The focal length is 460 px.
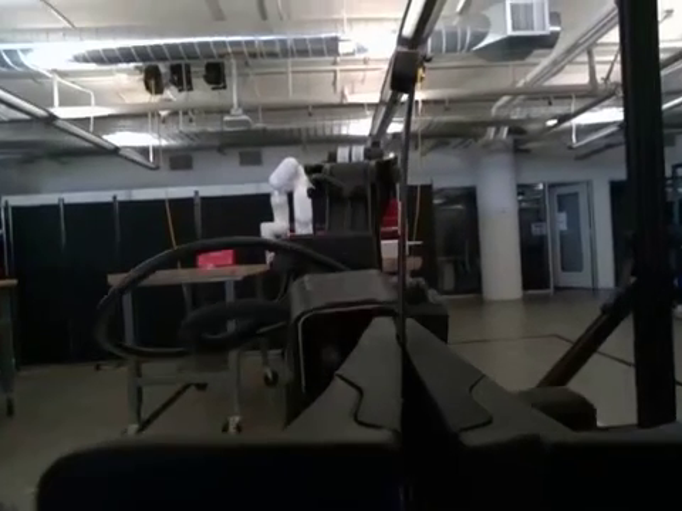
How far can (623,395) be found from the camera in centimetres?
286.9

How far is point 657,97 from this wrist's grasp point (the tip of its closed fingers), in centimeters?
62.5

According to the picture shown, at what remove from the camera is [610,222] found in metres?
5.223

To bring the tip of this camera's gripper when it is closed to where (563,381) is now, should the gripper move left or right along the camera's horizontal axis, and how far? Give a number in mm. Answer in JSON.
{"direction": "right", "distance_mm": 268}

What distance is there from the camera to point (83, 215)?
4478 millimetres

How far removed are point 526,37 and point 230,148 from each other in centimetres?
326.0

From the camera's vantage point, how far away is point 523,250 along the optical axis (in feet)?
17.195

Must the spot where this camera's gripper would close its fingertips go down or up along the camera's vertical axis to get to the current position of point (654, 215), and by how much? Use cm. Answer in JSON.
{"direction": "up", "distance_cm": 7.1}

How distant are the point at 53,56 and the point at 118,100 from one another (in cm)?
90.7

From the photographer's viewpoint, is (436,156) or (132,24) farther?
(436,156)

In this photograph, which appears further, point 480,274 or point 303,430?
point 480,274

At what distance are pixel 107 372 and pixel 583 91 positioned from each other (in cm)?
516.9

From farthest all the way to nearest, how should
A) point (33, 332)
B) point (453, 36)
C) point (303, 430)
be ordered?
point (33, 332) → point (453, 36) → point (303, 430)

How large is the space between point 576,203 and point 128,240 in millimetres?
4871

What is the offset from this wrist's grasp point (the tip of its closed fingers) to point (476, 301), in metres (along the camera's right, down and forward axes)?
(1.612, 0.534, 5.329)

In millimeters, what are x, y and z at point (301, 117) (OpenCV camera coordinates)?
(-402, -1444, 4833)

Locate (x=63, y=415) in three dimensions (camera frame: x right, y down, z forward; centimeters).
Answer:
(-186.9, 107.8, 314.8)

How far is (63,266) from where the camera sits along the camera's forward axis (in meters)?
4.382

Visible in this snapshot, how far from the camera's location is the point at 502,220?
524.0cm

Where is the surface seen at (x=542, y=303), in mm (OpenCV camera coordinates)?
(2352, 557, 5263)

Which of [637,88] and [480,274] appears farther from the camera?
[480,274]

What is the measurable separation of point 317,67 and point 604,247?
380.5cm

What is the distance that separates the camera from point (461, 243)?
17.256ft

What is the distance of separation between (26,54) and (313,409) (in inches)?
176.97

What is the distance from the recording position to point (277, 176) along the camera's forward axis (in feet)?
8.519

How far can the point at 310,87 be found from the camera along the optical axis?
439.9 cm

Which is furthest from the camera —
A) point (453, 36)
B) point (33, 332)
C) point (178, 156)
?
point (178, 156)
